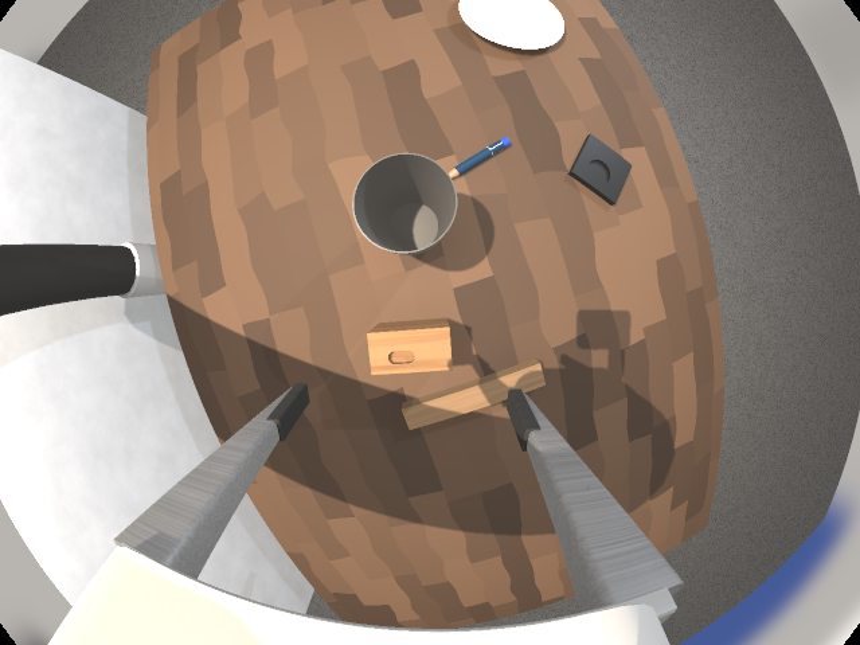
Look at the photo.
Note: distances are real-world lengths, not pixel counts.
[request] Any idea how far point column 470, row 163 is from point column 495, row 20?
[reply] Approximately 25 cm.
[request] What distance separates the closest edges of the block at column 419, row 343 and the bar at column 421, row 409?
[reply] Approximately 4 cm.
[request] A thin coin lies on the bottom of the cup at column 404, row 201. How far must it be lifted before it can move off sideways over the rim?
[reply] Approximately 12 cm.
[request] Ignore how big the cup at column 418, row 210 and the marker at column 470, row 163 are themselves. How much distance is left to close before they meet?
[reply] Approximately 3 cm.
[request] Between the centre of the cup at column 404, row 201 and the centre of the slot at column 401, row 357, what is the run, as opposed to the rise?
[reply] Approximately 13 cm.
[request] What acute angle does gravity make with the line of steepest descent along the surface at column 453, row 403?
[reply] Approximately 90 deg.
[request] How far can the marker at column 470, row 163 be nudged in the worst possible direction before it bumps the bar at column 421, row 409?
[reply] Approximately 23 cm.
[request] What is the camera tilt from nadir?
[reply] Approximately 7 deg.
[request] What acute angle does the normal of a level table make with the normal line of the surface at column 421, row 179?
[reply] Approximately 85 deg.
